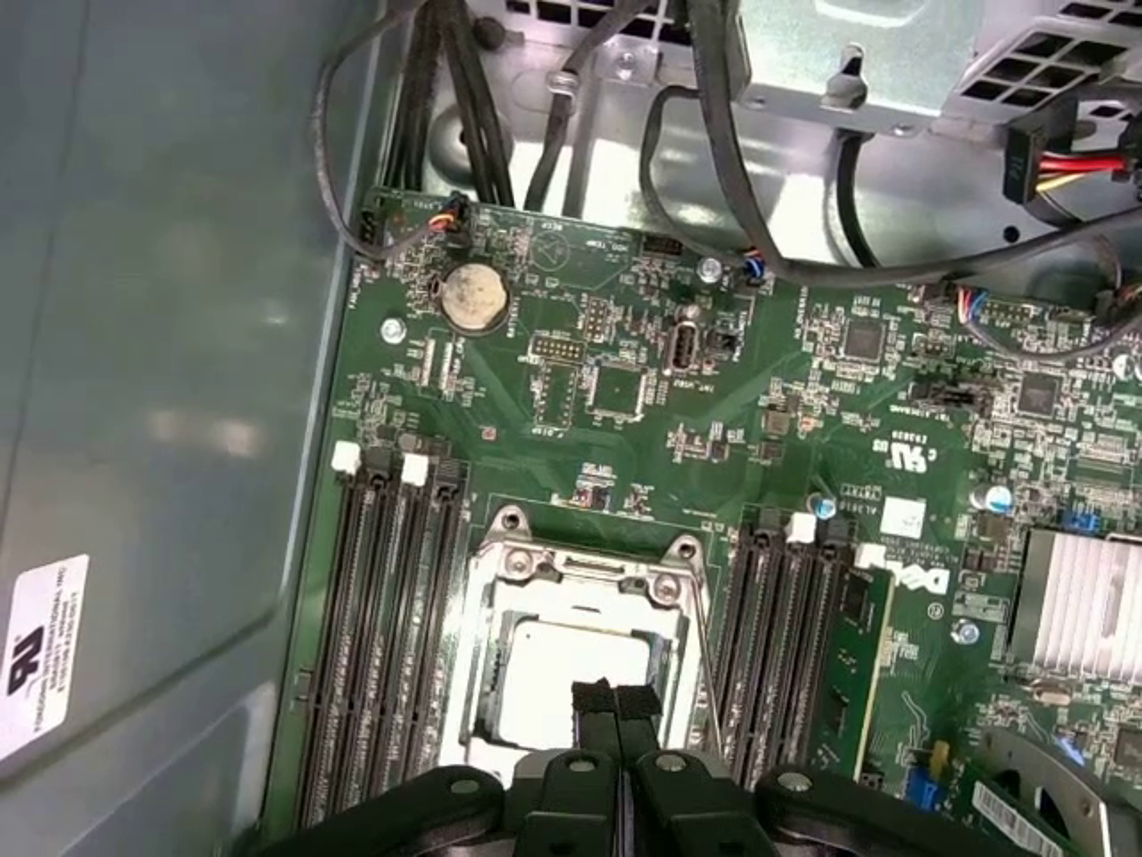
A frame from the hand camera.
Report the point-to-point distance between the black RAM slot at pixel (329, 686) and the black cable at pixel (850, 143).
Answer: 24cm
